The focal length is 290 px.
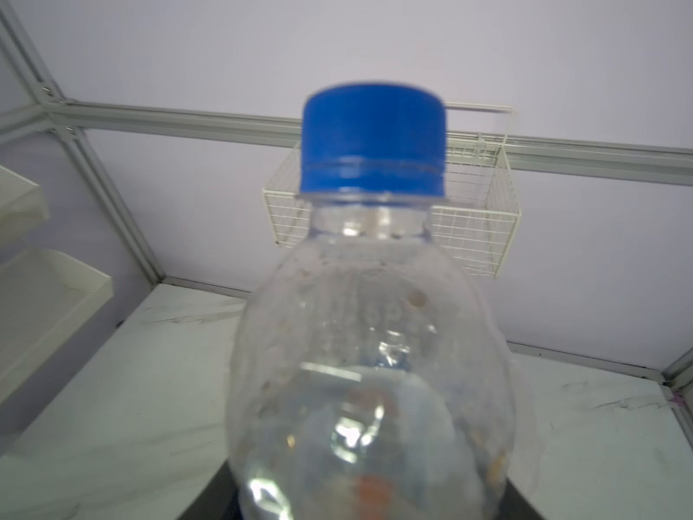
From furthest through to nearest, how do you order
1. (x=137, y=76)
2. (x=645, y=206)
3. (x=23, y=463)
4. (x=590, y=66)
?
(x=23, y=463) → (x=137, y=76) → (x=645, y=206) → (x=590, y=66)

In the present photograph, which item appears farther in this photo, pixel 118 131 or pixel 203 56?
pixel 118 131

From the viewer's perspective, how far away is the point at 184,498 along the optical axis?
45.6 centimetres

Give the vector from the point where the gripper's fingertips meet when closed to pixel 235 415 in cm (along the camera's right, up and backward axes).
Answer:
(-3.1, 1.0, 1.7)

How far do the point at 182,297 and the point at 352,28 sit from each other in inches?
26.04

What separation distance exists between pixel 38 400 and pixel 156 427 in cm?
24.7

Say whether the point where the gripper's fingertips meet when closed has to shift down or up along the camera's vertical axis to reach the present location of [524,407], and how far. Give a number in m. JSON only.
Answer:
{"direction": "down", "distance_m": 0.200}

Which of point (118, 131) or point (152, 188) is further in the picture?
point (152, 188)

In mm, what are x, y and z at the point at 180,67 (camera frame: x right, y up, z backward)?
(-243, 266, -430)

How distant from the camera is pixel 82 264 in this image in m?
0.512

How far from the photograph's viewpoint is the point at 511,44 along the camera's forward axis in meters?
0.311

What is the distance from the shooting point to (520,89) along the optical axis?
0.335 meters

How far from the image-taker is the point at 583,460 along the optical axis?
46.0cm

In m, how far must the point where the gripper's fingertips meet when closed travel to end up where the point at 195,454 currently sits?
0.534

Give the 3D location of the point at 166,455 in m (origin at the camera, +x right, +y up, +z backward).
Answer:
(-0.295, -0.300, -0.497)

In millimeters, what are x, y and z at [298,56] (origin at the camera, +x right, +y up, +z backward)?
(-63, 249, -376)

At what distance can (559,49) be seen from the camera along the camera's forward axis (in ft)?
0.995

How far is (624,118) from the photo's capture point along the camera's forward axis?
326 millimetres

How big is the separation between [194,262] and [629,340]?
95.4 cm

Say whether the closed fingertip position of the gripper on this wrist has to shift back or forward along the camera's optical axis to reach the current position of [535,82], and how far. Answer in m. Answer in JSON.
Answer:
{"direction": "forward", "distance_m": 0.231}

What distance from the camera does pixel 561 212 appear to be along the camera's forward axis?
1.386 feet

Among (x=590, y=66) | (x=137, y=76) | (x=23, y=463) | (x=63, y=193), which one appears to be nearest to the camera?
(x=590, y=66)

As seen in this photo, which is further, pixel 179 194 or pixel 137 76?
pixel 179 194

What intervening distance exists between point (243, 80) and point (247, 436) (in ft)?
1.515

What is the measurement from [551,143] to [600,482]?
481mm

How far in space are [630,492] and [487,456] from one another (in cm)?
60.5

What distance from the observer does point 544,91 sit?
0.331 metres
